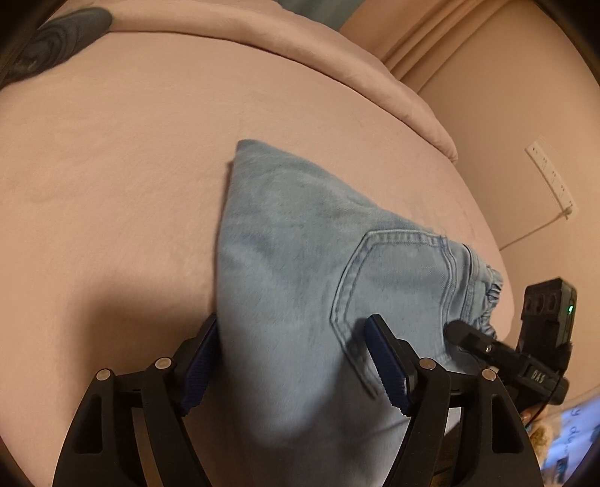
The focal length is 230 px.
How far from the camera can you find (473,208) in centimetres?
53.5

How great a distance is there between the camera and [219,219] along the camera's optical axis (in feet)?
0.423

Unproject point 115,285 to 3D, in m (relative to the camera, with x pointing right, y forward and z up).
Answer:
(-0.086, 0.083, -0.014)

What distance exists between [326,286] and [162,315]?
85mm

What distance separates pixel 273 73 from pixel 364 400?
421mm

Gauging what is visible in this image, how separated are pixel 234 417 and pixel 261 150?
14.9 cm

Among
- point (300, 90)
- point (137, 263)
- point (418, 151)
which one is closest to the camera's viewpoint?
point (137, 263)

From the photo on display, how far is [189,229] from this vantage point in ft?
0.381

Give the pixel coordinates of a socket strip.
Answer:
(551, 180)

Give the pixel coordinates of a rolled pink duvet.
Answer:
(281, 41)

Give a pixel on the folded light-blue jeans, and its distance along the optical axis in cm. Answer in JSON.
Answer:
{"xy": [300, 255], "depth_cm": 12.3}

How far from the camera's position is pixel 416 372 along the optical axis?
7.2 cm

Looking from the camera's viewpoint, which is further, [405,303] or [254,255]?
[405,303]

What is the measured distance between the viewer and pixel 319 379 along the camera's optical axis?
0.104 meters

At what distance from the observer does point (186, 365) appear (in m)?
0.070

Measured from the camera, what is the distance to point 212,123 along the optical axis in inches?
6.47

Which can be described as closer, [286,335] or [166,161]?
[286,335]

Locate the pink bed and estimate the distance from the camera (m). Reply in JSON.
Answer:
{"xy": [113, 169], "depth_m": 0.103}

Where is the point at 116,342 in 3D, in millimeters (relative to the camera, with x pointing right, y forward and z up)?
(-80, 73, -38)

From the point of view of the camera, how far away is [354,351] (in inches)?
4.69

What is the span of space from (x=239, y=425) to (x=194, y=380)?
37mm
